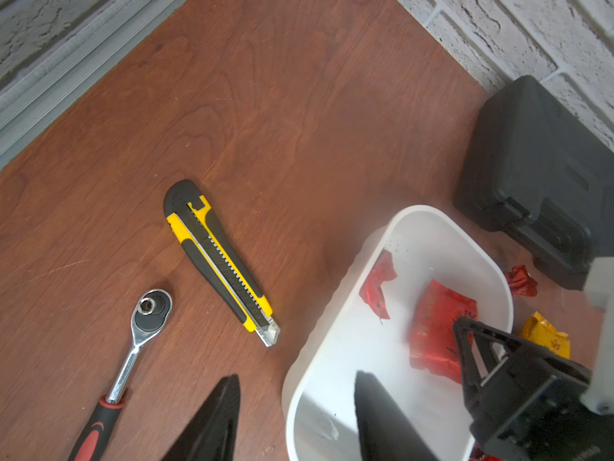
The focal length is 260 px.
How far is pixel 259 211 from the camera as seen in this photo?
0.27 meters

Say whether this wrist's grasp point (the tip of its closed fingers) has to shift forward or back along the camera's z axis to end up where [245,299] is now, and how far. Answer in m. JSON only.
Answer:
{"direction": "forward", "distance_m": 0.146}

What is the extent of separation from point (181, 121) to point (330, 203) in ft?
0.58

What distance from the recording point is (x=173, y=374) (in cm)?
22.2

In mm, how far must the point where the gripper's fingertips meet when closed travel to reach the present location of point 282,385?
180

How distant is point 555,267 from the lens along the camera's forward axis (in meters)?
0.36

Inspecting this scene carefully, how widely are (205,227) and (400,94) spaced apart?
31.7cm

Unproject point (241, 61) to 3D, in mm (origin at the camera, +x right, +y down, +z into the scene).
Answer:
(-77, -184, 301)

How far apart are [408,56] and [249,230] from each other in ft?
1.13

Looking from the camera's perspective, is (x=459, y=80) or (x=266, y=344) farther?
(x=459, y=80)

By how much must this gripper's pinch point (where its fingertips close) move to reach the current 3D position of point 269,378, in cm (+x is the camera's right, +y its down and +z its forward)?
(-3.4, 8.2, 15.2)

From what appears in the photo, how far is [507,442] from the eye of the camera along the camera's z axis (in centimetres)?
16.6

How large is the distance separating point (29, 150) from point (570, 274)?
0.62 m

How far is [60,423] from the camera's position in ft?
0.64

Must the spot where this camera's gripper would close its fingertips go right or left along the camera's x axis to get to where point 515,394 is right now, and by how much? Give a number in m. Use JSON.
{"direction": "right", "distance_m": 0.137}

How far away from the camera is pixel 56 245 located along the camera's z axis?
214mm

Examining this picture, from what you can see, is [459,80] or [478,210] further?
[459,80]

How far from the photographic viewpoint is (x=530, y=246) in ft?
1.14

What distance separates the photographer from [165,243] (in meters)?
0.24

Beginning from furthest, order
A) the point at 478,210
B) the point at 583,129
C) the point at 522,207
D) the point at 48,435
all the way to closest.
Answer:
the point at 583,129
the point at 478,210
the point at 522,207
the point at 48,435

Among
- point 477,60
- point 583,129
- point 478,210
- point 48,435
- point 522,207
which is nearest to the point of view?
point 48,435

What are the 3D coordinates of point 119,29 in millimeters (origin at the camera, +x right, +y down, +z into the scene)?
(-193, -193, 263)

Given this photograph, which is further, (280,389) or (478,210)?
(478,210)

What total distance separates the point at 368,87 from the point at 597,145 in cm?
33.3

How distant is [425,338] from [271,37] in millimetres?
372

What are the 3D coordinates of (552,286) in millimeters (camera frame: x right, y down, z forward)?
(366, 79, 394)

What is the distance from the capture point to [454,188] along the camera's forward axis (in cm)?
36.8
